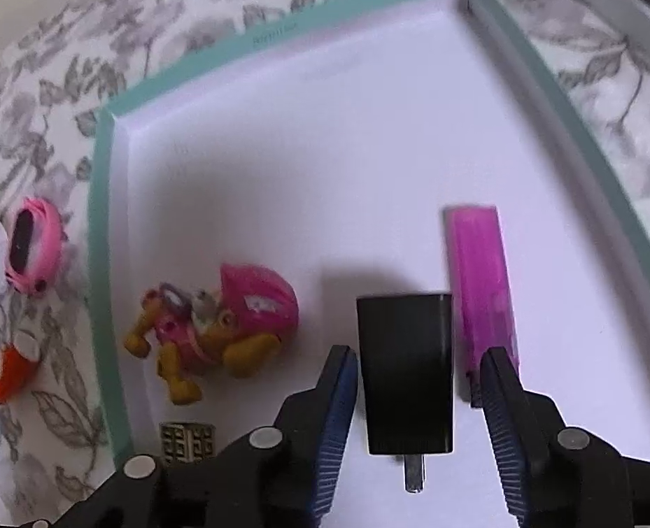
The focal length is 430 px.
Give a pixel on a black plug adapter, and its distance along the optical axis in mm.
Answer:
(407, 375), 126 mm

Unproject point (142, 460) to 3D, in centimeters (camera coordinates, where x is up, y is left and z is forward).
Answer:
(-4.0, 3.9, 7.6)

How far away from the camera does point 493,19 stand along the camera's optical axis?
187 millimetres

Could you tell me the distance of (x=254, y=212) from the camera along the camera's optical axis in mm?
204

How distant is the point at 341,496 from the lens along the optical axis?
0.508 ft

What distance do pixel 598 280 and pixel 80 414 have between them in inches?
10.52

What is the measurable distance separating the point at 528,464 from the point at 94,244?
20.4 cm

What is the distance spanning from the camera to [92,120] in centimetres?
27.1

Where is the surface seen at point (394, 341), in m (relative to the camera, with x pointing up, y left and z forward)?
(-0.024, -0.020, 0.128)

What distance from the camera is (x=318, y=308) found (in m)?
0.18

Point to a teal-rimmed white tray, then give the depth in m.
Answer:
(101, 200), 0.208 m

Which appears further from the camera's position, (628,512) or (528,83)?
(528,83)

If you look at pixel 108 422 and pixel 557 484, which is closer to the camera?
pixel 557 484

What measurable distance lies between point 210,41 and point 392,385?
251mm

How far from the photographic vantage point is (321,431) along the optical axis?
0.286ft

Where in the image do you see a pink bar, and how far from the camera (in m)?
[481, 284], 0.156 m

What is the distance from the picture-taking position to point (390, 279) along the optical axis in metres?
0.18

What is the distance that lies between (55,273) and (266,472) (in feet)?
0.76

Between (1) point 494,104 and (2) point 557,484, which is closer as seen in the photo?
(2) point 557,484

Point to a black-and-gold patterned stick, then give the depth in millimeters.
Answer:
[188, 443], 158 millimeters

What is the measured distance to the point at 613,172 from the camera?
13.5 cm
